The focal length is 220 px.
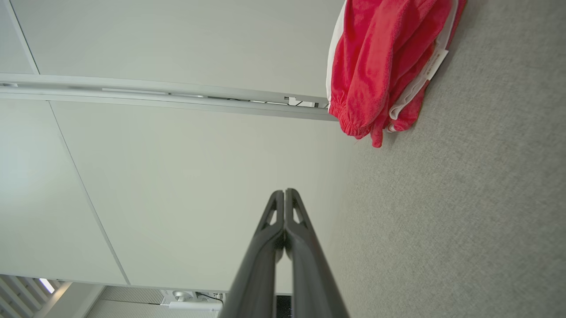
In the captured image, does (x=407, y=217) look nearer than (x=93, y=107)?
Yes

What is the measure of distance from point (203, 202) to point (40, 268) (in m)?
0.907

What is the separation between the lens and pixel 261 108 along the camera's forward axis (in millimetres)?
626

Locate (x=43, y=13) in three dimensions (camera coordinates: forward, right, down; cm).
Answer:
(48.3, -57.3, -34.9)

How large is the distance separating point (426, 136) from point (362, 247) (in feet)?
0.649

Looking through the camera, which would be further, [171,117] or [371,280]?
[171,117]

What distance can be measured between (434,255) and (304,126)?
523 mm

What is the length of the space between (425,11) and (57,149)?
37.66 inches

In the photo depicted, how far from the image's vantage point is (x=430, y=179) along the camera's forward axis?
0.185 metres

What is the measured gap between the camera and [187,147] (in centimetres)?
67.2

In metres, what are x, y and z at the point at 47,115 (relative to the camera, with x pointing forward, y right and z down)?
(0.605, -0.685, -0.126)

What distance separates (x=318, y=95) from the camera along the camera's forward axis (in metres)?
0.616

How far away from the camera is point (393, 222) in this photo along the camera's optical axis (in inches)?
9.42

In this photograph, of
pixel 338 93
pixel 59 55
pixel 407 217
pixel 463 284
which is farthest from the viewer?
pixel 59 55

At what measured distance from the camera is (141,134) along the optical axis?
649mm

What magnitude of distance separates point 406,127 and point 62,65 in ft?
2.612

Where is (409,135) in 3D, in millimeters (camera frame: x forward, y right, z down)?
(222, 132, -23)

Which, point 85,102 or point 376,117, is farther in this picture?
point 85,102

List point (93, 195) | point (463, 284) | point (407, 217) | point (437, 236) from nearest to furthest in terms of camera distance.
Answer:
point (463, 284) → point (437, 236) → point (407, 217) → point (93, 195)

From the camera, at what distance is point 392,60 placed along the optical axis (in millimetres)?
187

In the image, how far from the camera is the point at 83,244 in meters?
0.856

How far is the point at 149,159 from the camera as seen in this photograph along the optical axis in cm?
69.1

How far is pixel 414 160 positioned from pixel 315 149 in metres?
0.489
